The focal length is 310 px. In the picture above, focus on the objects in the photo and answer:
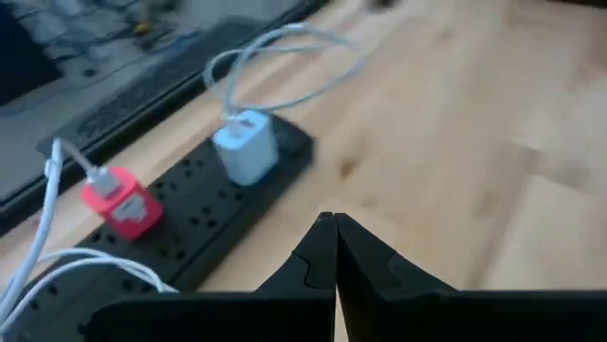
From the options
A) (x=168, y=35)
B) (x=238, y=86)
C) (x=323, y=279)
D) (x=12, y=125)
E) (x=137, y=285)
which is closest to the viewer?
(x=323, y=279)

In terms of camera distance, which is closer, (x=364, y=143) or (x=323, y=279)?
(x=323, y=279)

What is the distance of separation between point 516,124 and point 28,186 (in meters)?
0.483

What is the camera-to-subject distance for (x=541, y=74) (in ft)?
1.143

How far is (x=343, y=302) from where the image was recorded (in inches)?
3.37

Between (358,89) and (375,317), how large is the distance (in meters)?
0.334

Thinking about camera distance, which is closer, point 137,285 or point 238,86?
point 137,285

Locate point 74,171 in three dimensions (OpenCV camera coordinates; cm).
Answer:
(-23.8, -0.2, 31.3)

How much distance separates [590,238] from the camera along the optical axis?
225mm

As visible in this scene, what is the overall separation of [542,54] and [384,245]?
43.2cm

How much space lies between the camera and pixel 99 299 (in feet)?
0.654

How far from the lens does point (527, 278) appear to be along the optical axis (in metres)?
0.212

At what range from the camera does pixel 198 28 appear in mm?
2143

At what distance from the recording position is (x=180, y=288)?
0.208 metres

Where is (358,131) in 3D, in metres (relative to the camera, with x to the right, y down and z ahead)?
(0.055, -0.044, 0.321)

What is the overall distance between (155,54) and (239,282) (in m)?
2.154

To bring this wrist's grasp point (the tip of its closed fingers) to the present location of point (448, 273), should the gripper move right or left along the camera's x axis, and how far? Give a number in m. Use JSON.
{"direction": "right", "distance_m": 0.092}

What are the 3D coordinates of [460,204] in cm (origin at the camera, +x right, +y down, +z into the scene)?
(12.8, 2.6, 25.4)

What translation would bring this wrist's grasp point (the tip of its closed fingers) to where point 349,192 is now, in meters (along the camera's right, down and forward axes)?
(0.029, -0.003, 0.164)

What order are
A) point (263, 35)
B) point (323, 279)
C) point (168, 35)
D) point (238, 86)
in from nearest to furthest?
1. point (323, 279)
2. point (238, 86)
3. point (263, 35)
4. point (168, 35)

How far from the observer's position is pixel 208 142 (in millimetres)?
285

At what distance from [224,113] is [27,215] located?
0.216 m

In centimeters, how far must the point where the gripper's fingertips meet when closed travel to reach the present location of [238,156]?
13.4

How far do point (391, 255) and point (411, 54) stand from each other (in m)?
0.391

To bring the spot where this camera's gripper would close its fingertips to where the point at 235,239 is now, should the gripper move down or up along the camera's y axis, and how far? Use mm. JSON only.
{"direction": "down", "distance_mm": 33}

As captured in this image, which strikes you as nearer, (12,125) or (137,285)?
(137,285)

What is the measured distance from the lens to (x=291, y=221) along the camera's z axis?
259 millimetres
